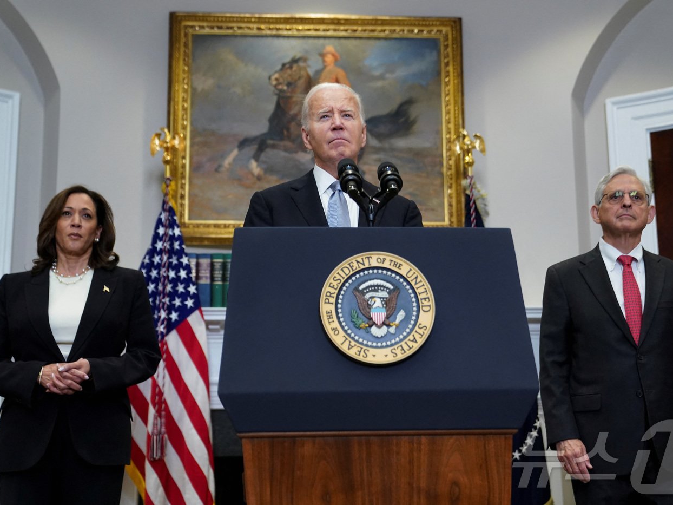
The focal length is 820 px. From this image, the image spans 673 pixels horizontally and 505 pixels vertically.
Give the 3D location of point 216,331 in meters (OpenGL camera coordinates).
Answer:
(-0.68, -0.45, -4.65)

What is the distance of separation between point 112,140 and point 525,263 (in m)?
2.61

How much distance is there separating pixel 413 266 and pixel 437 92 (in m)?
3.58

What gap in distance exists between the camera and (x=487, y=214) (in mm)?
4971

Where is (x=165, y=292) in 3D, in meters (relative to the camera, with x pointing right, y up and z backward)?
(-0.93, -0.21, -4.48)

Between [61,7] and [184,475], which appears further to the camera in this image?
[61,7]

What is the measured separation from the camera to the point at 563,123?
5077 mm

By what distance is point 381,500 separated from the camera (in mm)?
1635

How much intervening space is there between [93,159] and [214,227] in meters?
0.83

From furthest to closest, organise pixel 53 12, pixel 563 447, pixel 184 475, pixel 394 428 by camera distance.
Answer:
pixel 53 12 → pixel 184 475 → pixel 563 447 → pixel 394 428

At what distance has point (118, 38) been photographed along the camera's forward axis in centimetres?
508

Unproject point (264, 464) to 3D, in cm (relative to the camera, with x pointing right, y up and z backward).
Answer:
(-15, -43, -165)

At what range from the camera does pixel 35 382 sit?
117 inches

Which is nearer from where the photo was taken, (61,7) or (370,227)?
(370,227)

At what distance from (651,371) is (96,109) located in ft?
11.6

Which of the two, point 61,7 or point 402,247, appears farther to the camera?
point 61,7

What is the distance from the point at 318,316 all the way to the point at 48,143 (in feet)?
12.4

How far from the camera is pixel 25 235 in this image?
4.86m

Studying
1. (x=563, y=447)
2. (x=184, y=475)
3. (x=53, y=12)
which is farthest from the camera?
(x=53, y=12)

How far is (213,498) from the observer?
13.8 feet

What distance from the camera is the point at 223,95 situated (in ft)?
16.7

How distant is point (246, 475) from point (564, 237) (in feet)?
12.2

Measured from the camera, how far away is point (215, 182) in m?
4.98
